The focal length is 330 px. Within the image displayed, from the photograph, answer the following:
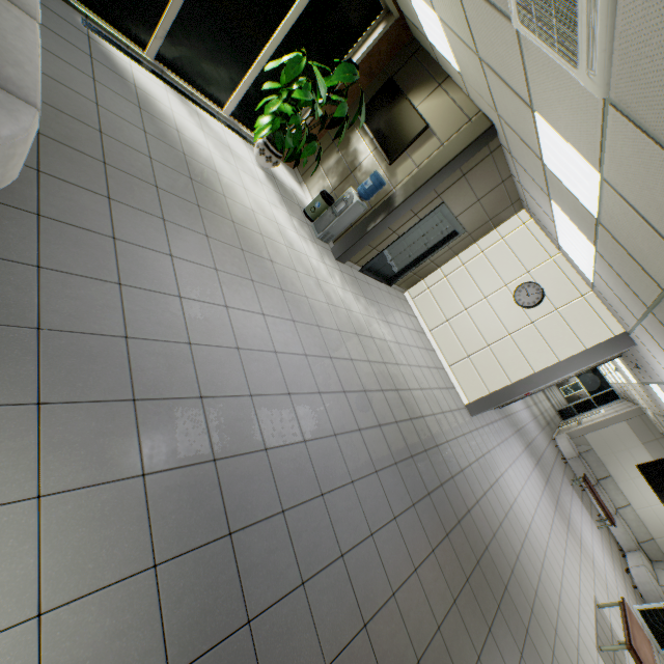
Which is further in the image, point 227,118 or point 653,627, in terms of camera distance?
point 653,627

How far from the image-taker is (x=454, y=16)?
11.6 feet

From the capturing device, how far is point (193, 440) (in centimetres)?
242

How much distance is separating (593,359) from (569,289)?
1452mm

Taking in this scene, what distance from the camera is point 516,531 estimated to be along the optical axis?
19.5 ft

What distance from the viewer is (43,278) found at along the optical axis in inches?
88.3

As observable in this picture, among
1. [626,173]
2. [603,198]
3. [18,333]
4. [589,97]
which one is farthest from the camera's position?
[603,198]

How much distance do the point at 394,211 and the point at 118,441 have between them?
532 cm

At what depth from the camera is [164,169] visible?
393cm

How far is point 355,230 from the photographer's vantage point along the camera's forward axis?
6.29 metres

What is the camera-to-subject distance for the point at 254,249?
4.47 m

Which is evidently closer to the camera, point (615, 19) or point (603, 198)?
point (615, 19)

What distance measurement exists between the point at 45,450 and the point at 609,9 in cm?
361

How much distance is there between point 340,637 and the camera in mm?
2445

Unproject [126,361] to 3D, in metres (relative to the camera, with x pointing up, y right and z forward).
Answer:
(-0.21, -1.46, 2.36)

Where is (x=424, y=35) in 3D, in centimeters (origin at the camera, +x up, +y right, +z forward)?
(471, 148, 528)

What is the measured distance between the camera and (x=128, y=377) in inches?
91.0

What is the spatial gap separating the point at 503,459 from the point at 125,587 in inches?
314

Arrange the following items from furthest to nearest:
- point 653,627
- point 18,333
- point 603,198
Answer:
point 653,627
point 603,198
point 18,333

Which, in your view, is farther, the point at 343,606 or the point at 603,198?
the point at 603,198

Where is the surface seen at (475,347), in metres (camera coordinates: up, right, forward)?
(-0.35, 3.34, 7.71)

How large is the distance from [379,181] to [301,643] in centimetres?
594

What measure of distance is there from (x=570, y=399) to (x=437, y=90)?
37098 millimetres
